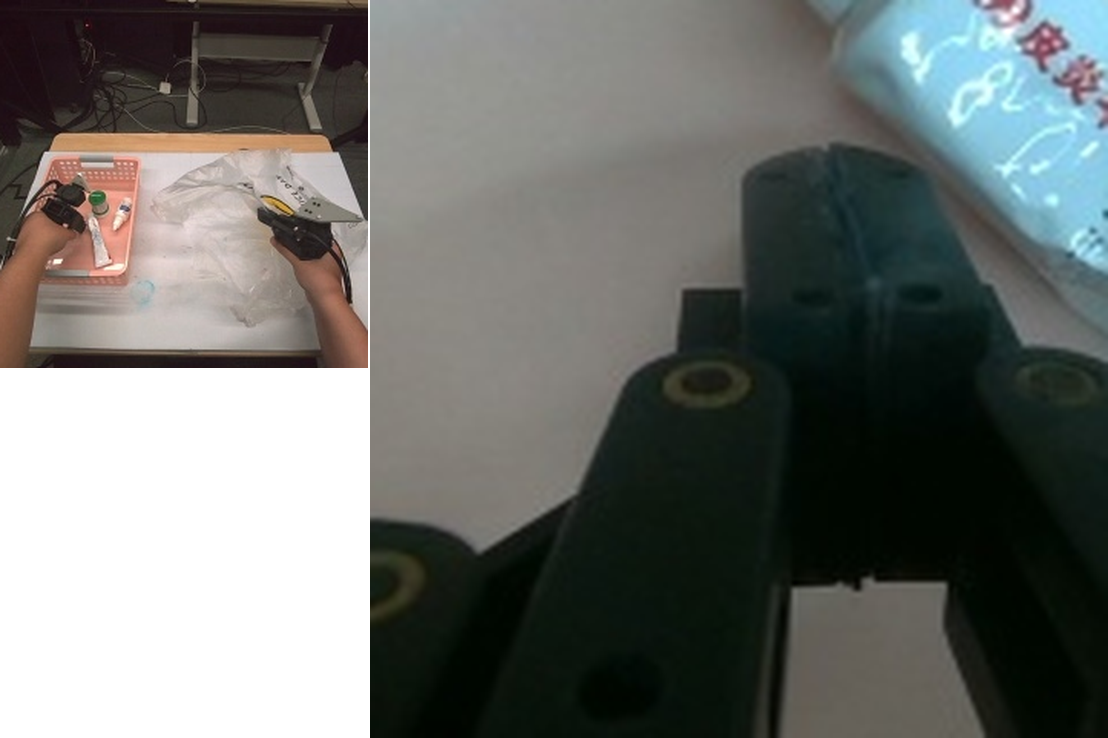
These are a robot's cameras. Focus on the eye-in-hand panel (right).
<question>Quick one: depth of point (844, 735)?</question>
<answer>127 millimeters</answer>
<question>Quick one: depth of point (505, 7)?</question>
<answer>109 millimeters</answer>
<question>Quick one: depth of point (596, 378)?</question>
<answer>118 millimeters</answer>
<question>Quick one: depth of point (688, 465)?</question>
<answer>67 millimeters</answer>
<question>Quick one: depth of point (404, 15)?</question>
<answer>109 millimeters</answer>
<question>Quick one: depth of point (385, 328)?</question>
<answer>117 millimeters</answer>
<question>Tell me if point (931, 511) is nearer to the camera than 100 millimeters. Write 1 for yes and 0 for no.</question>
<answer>1</answer>
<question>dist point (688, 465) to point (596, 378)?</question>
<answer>53 millimeters</answer>
